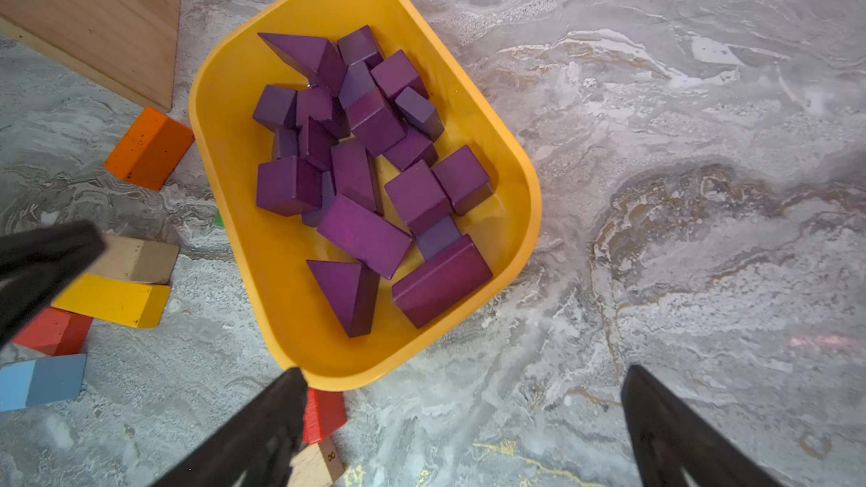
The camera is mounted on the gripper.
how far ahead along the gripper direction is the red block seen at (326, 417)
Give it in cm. The fingertips would come level with the red block seen at (326, 417) after a forward move of 5.6 cm.
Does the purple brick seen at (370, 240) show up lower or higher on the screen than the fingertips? In the picture, the purple brick seen at (370, 240) appears higher than the fingertips.
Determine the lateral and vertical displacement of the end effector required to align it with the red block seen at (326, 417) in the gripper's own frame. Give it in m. The alignment correction needed for the red block seen at (326, 417) in the gripper frame is 0.080 m to the left and 0.106 m down.
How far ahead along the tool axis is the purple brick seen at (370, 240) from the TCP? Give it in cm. Ignoring sideways offset, the purple brick seen at (370, 240) is ahead of the fingertips along the gripper's axis by 11.6 cm.
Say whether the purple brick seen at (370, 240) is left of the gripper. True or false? True
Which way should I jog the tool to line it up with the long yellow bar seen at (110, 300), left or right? The side of the gripper that the long yellow bar seen at (110, 300) is on is the left.
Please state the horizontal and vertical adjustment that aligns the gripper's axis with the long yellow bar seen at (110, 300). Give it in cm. The sideways and vertical offset from the gripper's axis to the long yellow bar seen at (110, 300) is 27.0 cm to the left and 8.6 cm down.
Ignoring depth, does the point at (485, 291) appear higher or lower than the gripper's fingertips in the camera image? In the camera image, the point at (485, 291) appears higher than the gripper's fingertips.
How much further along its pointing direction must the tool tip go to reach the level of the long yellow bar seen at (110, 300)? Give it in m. Ignoring sideways offset, the long yellow bar seen at (110, 300) is ahead of the fingertips along the gripper's axis by 0.125 m.
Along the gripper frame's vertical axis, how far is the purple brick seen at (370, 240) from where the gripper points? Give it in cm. The TCP, moving up or down in the tool frame to center on the purple brick seen at (370, 240), needs to go 2.8 cm down.
